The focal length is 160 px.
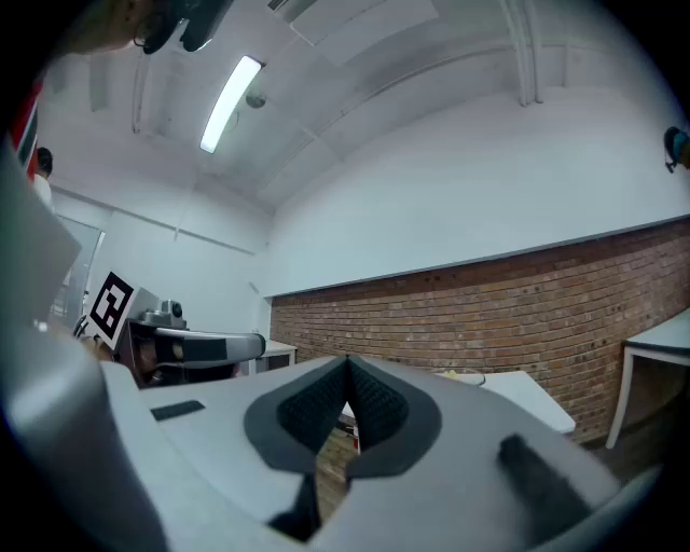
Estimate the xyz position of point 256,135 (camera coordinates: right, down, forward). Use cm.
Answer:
(-123.4, -189.6, 162.1)

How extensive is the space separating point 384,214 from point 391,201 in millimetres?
136

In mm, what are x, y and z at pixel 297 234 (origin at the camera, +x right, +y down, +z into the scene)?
(-702, -572, 2180)

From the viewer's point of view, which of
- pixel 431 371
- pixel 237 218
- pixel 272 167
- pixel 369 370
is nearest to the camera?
pixel 369 370

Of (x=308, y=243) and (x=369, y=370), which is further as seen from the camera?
(x=308, y=243)

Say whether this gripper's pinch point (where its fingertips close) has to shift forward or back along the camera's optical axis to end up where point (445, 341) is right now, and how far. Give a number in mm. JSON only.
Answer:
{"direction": "forward", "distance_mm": 856}

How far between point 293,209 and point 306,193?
0.337 m

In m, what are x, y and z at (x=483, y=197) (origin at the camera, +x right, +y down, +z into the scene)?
(0.923, -0.527, 0.852)

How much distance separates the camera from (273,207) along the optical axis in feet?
9.586

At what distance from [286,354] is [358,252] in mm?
1471

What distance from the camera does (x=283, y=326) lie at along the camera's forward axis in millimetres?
2186

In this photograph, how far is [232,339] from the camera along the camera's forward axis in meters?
0.128

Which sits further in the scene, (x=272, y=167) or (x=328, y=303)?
(x=272, y=167)

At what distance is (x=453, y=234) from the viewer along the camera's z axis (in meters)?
0.957

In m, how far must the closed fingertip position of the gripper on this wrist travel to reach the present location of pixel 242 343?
0.098

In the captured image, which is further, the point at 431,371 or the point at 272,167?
the point at 272,167

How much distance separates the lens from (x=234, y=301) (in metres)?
2.167

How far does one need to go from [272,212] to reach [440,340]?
335.6 centimetres

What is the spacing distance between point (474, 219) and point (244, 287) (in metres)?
2.923

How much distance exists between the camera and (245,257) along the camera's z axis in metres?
2.429

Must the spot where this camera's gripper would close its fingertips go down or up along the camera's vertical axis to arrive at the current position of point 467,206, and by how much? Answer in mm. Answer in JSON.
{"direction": "up", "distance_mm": 526}

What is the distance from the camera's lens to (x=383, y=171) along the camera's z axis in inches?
57.22

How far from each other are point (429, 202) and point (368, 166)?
0.923 meters

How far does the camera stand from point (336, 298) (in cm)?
166.7

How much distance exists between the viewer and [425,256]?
1050mm

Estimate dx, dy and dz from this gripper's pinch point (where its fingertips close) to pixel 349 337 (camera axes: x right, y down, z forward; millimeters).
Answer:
(30, 528, 1349)

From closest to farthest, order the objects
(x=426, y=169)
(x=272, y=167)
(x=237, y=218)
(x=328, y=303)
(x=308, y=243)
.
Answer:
(x=426, y=169) → (x=328, y=303) → (x=308, y=243) → (x=272, y=167) → (x=237, y=218)
